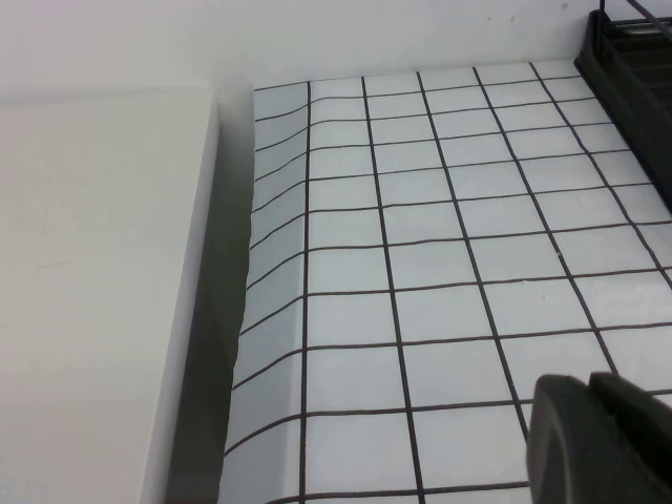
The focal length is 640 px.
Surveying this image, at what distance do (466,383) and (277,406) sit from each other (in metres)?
0.10

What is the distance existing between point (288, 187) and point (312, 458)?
0.23 metres

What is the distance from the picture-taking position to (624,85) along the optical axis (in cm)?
48.2

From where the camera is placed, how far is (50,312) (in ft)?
1.28

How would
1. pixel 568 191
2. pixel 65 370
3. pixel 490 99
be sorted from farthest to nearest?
pixel 490 99 → pixel 568 191 → pixel 65 370

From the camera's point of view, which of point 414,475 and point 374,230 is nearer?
point 414,475

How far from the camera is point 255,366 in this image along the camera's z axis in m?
0.35

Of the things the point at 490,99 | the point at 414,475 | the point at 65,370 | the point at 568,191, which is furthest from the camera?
the point at 490,99

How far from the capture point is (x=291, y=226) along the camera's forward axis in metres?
0.44

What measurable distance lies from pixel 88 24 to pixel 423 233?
1.176 ft

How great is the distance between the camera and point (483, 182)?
45.5 centimetres

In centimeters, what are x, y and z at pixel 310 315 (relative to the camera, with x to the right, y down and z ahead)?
(-1.6, 3.3, 36.7)

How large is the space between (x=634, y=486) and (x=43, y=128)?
602 millimetres

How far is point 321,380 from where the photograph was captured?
1.084 feet

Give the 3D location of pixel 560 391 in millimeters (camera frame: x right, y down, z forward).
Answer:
(36, 22, 105)

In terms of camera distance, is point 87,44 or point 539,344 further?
point 87,44

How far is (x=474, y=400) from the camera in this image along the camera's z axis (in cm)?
31.2

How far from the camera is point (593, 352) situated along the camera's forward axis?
329mm

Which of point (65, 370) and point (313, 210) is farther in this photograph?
point (313, 210)

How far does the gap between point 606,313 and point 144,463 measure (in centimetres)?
25.0

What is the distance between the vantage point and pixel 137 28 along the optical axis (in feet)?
1.84

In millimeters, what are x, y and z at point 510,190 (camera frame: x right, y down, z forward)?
(119, -47, 444)

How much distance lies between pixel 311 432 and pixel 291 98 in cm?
36.2
